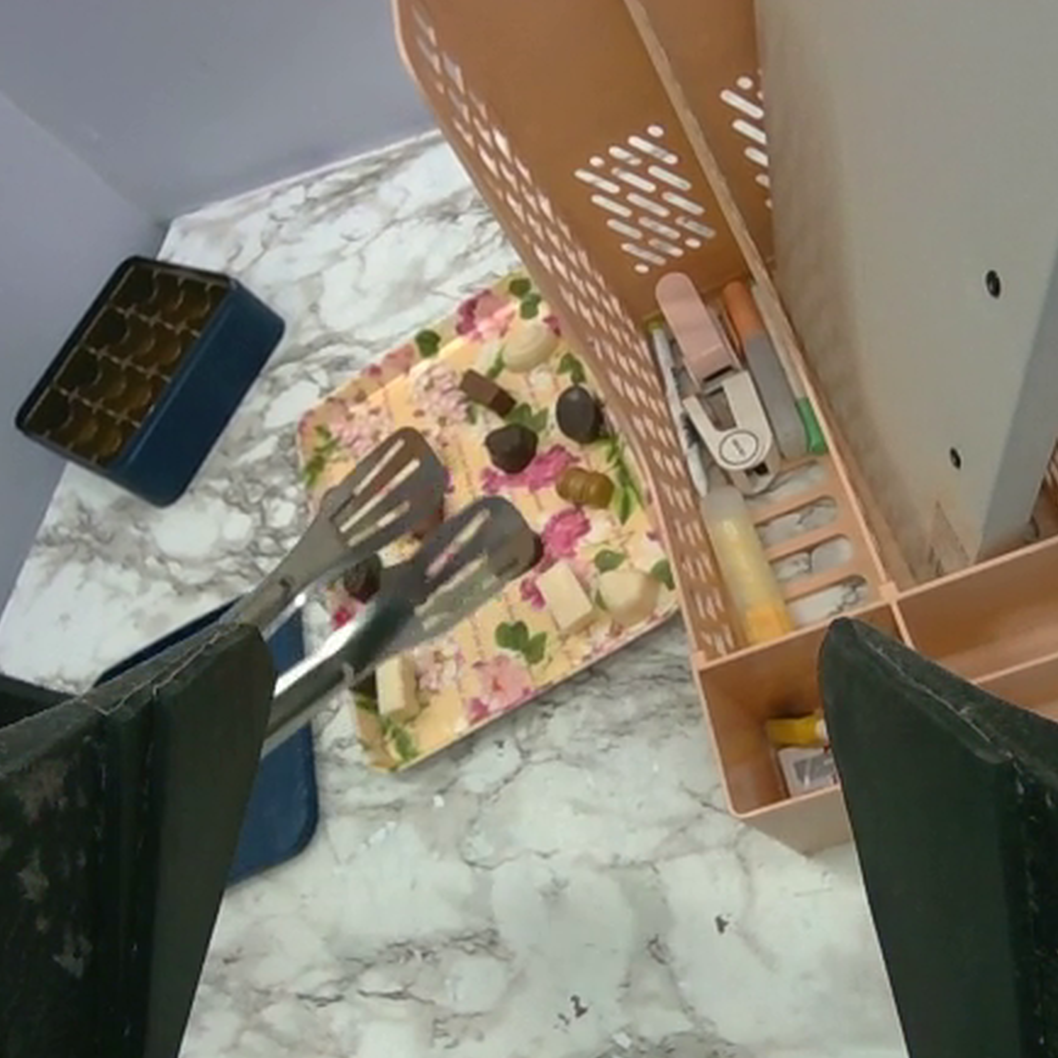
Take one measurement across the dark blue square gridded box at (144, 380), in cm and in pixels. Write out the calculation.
True span: about 18.5 cm
Endpoints: (89, 469), (212, 273)
Span in the image = sqrt((212 - 89)^2 + (469 - 273)^2) = 231 px
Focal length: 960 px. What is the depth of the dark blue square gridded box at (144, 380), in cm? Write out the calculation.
Depth = focal length * true span / span in the image = 960 * 18.5 / 231 = 76.9 cm
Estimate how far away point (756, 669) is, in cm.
39.2
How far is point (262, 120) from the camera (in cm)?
84.9
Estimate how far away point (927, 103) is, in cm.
28.1
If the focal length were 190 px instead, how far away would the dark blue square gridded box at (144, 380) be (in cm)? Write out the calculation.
Depth = focal length * true span / span in the image = 190 * 18.5 / 231 = 15.2 cm
